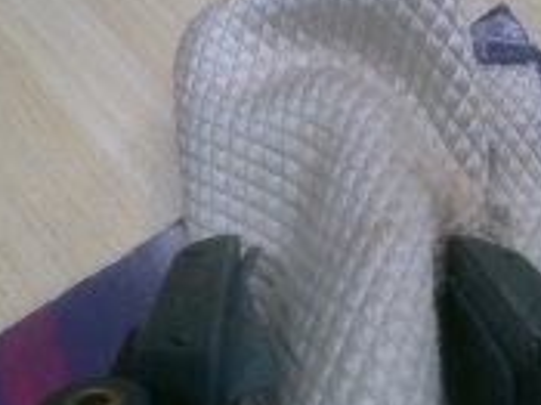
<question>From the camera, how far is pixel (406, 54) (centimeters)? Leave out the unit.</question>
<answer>10.3</answer>
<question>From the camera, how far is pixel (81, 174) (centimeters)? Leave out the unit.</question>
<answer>14.1</answer>
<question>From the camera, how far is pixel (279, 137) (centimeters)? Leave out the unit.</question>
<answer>9.9</answer>
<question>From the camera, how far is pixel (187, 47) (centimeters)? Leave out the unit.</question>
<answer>11.5</answer>
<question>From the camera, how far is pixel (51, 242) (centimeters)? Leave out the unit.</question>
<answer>13.2</answer>
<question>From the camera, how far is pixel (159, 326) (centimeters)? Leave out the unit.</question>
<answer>7.2</answer>
